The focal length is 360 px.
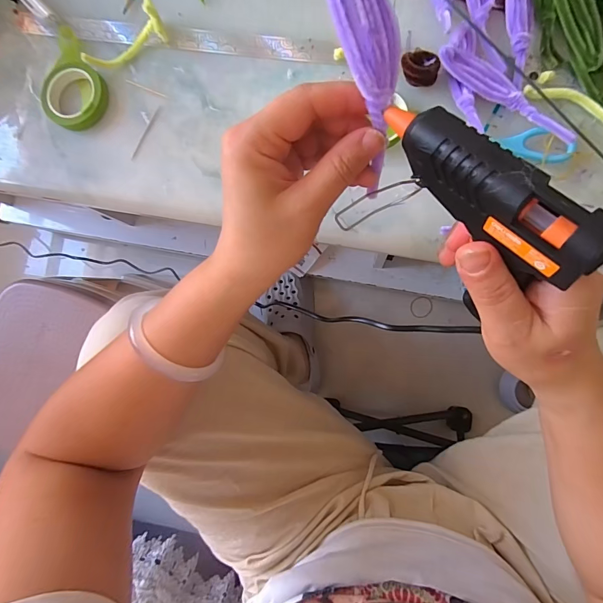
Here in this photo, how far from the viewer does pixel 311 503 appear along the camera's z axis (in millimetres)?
394

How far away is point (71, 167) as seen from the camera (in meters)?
0.37

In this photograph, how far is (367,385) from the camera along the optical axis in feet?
2.45

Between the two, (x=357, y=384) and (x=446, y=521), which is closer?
(x=446, y=521)

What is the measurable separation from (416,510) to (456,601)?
0.11m

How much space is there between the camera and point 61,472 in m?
0.25

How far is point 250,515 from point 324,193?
1.091 feet

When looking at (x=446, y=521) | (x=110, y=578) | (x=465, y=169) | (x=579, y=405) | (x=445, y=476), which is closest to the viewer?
(x=465, y=169)

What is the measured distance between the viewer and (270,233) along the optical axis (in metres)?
0.19

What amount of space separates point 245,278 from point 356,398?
59.6 cm

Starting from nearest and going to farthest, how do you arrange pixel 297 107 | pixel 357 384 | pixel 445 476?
1. pixel 297 107
2. pixel 445 476
3. pixel 357 384

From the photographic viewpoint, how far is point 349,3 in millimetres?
162

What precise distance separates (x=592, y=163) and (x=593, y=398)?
8.30 inches

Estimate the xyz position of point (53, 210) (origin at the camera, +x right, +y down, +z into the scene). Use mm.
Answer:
(-532, -199, 796)

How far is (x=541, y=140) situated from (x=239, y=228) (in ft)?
0.86

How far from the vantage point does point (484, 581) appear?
332 mm

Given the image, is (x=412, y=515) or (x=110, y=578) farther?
(x=412, y=515)

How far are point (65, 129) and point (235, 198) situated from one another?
292 millimetres

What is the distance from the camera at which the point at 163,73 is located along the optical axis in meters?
0.36

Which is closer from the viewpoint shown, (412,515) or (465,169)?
(465,169)

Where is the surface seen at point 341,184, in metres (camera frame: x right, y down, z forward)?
(0.021, -0.062, 0.190)

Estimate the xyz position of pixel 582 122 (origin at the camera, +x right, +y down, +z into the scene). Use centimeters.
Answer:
(23.7, -15.1, 29.4)

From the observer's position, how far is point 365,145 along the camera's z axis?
18.5cm
